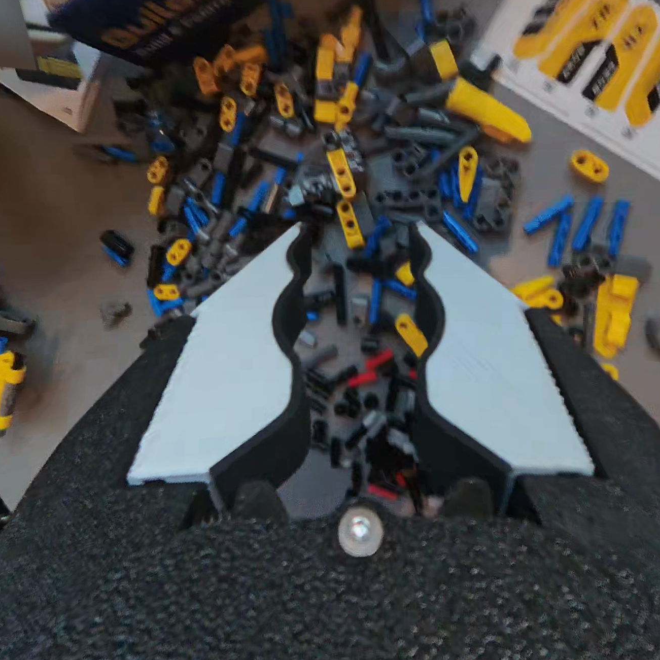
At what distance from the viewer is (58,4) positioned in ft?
0.488

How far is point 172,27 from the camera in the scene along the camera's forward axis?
0.542 feet

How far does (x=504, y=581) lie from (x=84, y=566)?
0.169 feet

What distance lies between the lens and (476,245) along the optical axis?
174 mm

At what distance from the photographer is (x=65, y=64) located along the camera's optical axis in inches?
8.16

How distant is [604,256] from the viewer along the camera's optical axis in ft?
0.546

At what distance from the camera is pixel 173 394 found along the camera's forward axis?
0.080 meters

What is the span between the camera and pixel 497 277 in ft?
0.618

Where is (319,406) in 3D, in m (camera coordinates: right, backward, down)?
(-0.004, -0.233, 0.038)

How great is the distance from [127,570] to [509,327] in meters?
0.077

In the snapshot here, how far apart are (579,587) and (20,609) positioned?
0.213 feet

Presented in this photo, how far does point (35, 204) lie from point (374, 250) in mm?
200

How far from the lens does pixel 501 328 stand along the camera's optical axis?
0.088 meters

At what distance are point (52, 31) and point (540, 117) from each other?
204mm

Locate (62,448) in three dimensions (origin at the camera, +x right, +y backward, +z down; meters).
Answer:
(-0.042, -0.073, 0.018)

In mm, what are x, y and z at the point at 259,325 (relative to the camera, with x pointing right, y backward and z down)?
(-15, -93, -2)

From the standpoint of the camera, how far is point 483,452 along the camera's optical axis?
0.219 ft
